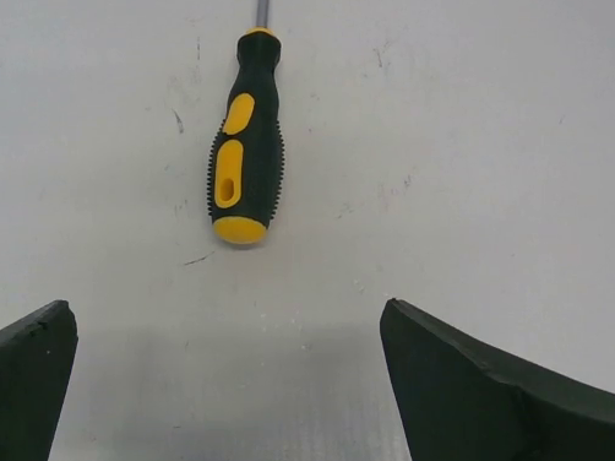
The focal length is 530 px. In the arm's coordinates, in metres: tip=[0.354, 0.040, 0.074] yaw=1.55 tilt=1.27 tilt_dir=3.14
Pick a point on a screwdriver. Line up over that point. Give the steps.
Screwdriver: at (245, 146)
Spot straight below the gripper: (242, 351)
Offset right in the picture ~ 0.004 m
Offset up in the picture ~ 0.072 m
Picture right, in the arm's axes = (cos(yaw), sin(yaw)) = (cos(1.55), sin(1.55)) = (0.021, 1.000)
Picture up, in the arm's axes = (-sin(yaw), cos(yaw)) = (-1.000, 0.021)
Move = offset right * picture right + offset up * picture up = 0.004 * (0.021, 1.000) + 0.072 * (-1.000, 0.021) = (-0.072, 0.006) m
Target = tip + move = (0.354, 0.040) + (-0.072, 0.006) = (0.282, 0.046) m
Length of the move = sqrt((-0.072)**2 + 0.006**2) = 0.072 m
Lined up before the move (within 0.02 m)? 0.072 >= 0.02, so no
